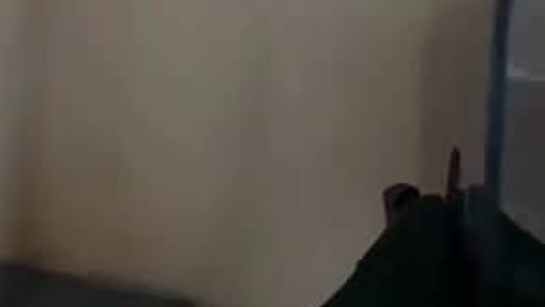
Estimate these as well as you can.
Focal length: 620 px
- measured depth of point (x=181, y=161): 19.4 cm.
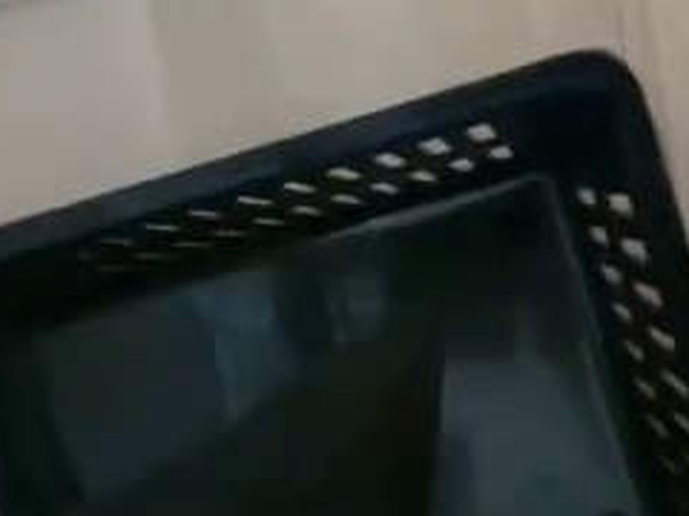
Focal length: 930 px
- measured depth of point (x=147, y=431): 19.6 cm.
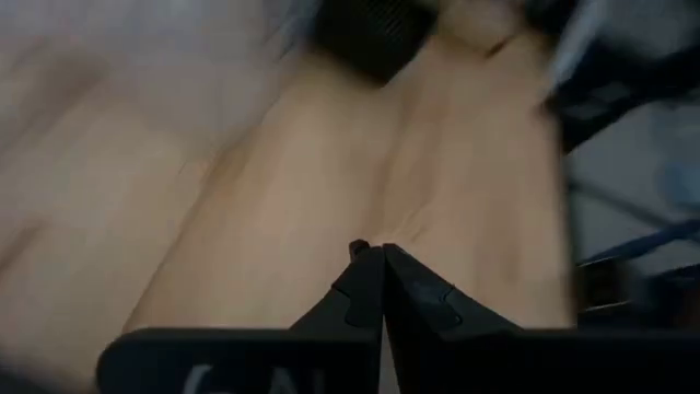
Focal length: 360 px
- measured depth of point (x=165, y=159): 26.1 cm.
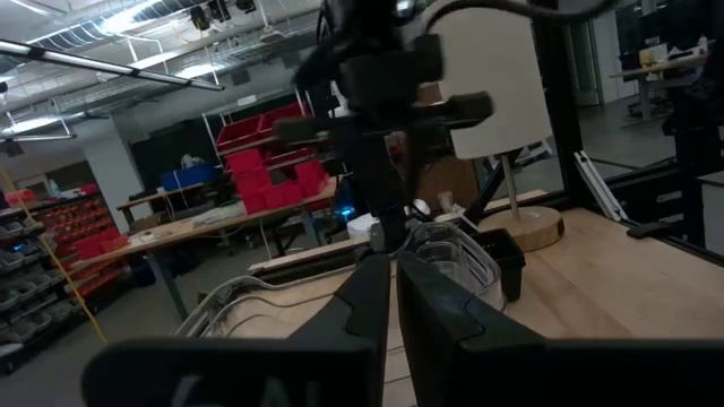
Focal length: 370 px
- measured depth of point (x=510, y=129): 57.2 cm.
